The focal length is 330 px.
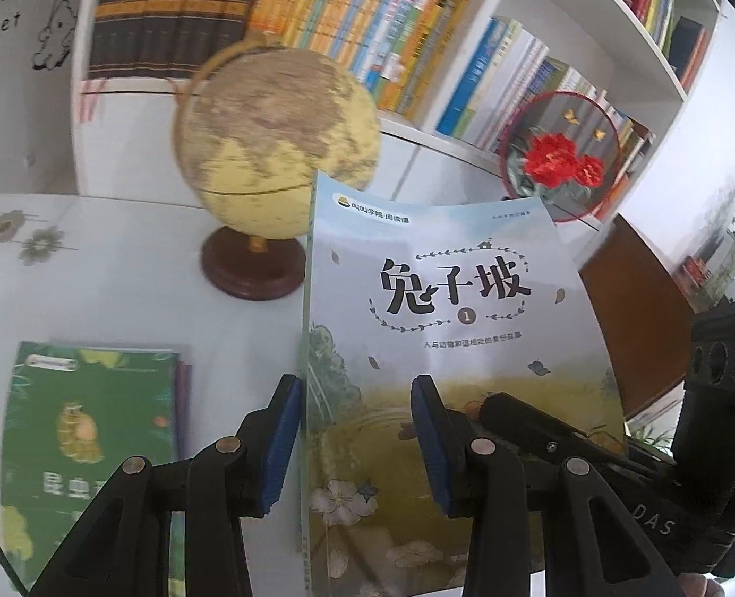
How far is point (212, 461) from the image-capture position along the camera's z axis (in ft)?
0.220

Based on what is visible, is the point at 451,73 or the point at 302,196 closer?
the point at 302,196

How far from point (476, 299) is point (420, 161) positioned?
1.098 ft

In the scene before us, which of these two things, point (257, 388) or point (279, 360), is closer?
point (257, 388)

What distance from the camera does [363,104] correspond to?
0.238 meters

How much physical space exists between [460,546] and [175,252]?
1.354 ft

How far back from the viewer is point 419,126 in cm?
40.1

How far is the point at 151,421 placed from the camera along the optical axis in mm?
197

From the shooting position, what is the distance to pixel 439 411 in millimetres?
95

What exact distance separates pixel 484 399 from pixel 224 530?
128 millimetres

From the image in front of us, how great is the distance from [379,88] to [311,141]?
0.855 ft

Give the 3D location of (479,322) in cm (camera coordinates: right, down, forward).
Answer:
(6.0, 1.3, 16.7)

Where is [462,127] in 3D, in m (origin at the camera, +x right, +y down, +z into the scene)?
(0.152, -0.268, 0.449)

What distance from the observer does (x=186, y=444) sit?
228 millimetres

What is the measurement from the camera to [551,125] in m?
0.342

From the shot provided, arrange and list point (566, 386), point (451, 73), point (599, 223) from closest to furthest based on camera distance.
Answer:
point (566, 386) < point (451, 73) < point (599, 223)

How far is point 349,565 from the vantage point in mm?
88

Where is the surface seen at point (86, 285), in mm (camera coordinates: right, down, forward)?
(-325, -16, 274)

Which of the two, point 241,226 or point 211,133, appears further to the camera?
point 241,226

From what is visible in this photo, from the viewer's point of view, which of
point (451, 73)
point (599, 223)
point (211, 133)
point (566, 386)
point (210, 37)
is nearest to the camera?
point (566, 386)

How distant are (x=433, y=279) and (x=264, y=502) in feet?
0.469

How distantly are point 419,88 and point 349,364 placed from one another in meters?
0.428

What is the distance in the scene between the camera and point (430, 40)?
0.349m
